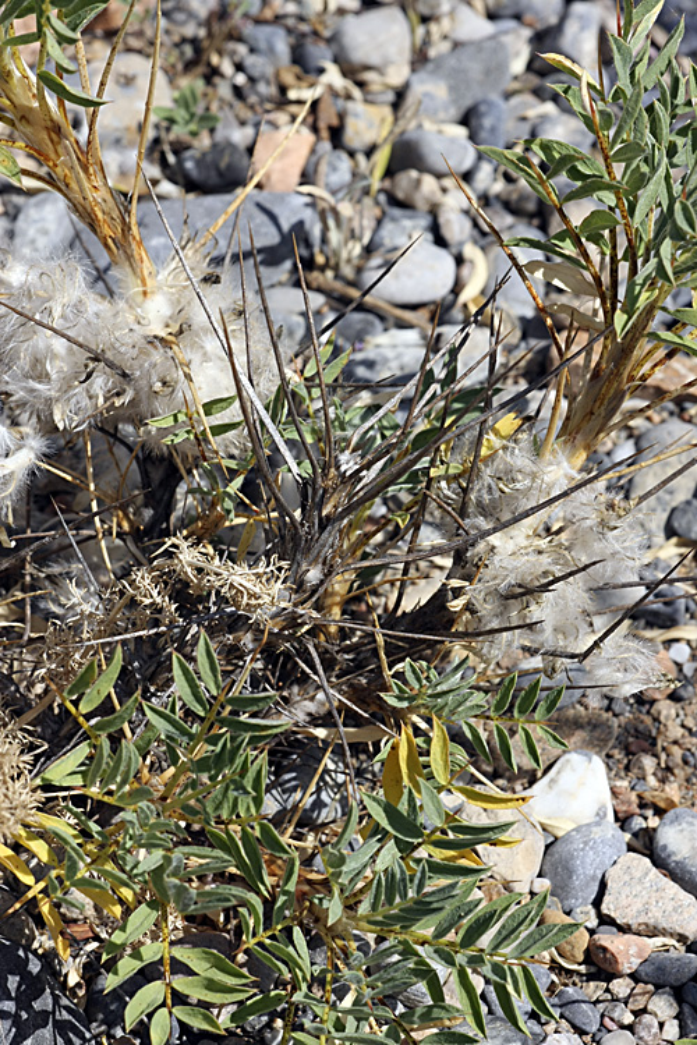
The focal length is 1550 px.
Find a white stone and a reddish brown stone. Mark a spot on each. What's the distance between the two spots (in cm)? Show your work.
White stone: at (572, 794), depth ≈ 59.1 cm
Reddish brown stone: at (619, 952), depth ≈ 54.7 cm
Difference across the image ≈ 4.9 cm
Depth difference = 59.1 − 54.7 = 4.4 cm
Total distance = √(difference across the image² + depth difference²) = √(4.9² + 4.4²) = 6.6 cm
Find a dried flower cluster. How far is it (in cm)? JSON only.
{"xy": [552, 567], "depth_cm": 51.7}
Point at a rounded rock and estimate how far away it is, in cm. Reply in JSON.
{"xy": [413, 276], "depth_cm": 76.8}
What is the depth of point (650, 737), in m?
0.624
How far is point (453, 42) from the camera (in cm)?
93.4
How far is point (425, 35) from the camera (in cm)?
93.5
